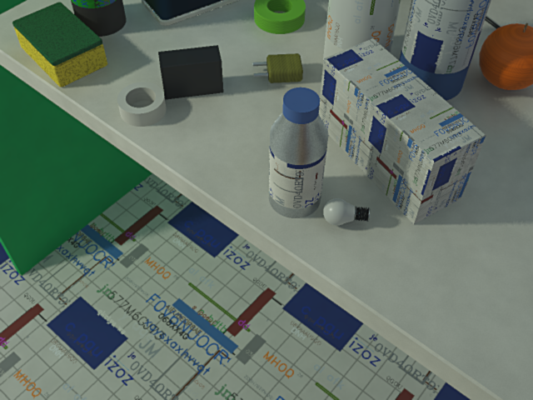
How far away from the viewer does the sponge at (60, 43) sit (cm)? Use a full sentence.
The depth of the sponge at (60, 43) is 69.5 cm.
Roughly how far is the plug at (281, 68) from the bulb at (344, 212) in the actual scene (cm)? Use a full sentence.
In the real scene, the plug at (281, 68) and the bulb at (344, 212) are separated by 20.9 cm, point to point.
Now find how far the sponge at (60, 43) is from the box at (191, 72). [cm] Use a full sentence.
The distance separating the box at (191, 72) and the sponge at (60, 43) is roughly 15.4 cm.
Depth to the bulb at (344, 212), please. [cm] Use a full sentence.
The bulb at (344, 212) sits 57.1 cm from the camera.
From where this photo was taken, how far away is the box at (191, 72) (cm)? Use a full sentence.
In this image, the depth of the box at (191, 72) is roughly 67.0 cm.
40 cm: is the plug at (281, 68) farther than that from the camera?
Yes
